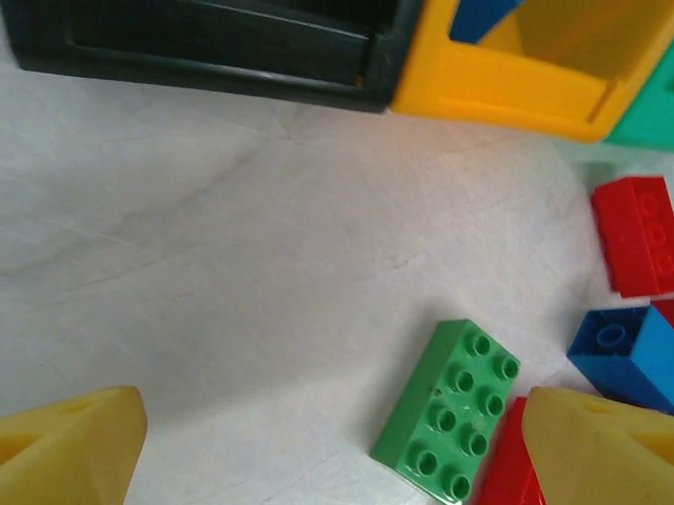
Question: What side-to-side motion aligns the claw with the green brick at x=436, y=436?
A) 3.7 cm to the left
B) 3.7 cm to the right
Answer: B

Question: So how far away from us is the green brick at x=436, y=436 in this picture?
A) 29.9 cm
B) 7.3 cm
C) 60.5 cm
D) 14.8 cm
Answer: D

